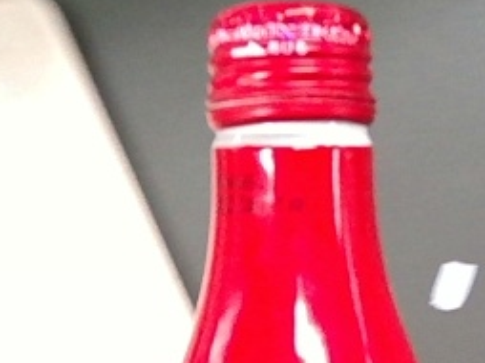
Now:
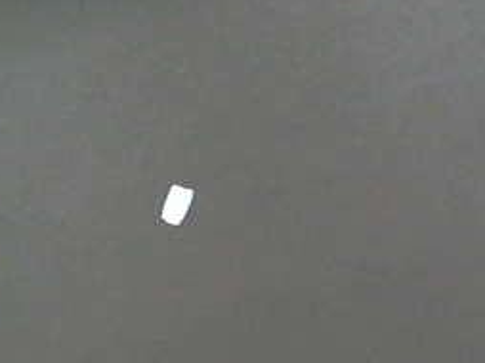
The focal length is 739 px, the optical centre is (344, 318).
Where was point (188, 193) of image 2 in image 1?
[469, 271]
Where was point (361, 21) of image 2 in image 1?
out of view
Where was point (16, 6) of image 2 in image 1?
hidden
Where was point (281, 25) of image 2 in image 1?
out of view
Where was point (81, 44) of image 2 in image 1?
hidden
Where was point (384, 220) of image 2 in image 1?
out of view
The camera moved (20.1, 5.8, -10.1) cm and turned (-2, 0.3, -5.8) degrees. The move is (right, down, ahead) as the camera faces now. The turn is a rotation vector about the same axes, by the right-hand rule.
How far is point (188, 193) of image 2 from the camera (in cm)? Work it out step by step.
In image 1: (469, 271)
Lens distortion: small
With the camera's turn undone = (469, 271) rotated by (2, -0.3, 5.8) degrees = (471, 258)
Parallax in x = 471 - 188 = 283 px
Pixels from centre = 471 - 344 = 127 px
Depth = (focal length * move right - pixels from centre * move ahead) / parallax = (739 * 20.1 - 127 * (-10.1)) / 283 = (14853.9 - (-1282.7)) / 283 = 16136.6 / 283 = 57.0 cm
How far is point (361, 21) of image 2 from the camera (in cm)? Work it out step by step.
In image 1: out of view, so can't triangulate
Estimated depth: about 55.6 cm
